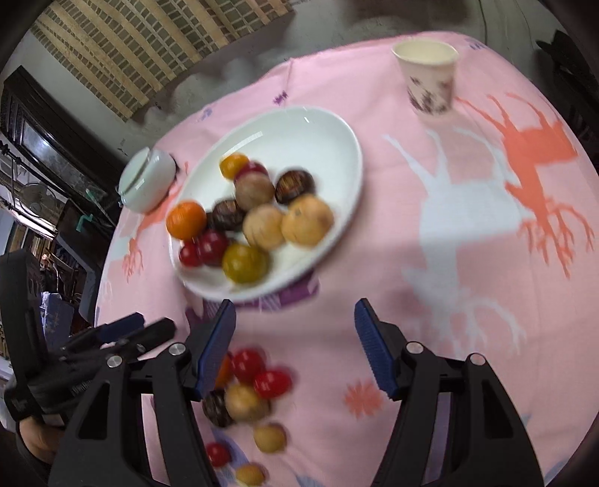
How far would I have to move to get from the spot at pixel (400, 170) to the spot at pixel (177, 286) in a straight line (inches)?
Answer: Estimated: 11.7 inches.
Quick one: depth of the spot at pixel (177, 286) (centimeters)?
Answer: Somewhere near 27.1 centimeters.
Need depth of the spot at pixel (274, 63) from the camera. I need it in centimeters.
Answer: Roughly 70.3 centimeters from the viewpoint.
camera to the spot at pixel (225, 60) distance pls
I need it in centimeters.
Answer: 67.4 centimeters or so.
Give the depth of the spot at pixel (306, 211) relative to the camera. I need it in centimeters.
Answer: Around 18.0 centimeters.
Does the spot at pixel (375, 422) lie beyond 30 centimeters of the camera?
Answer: Nope.
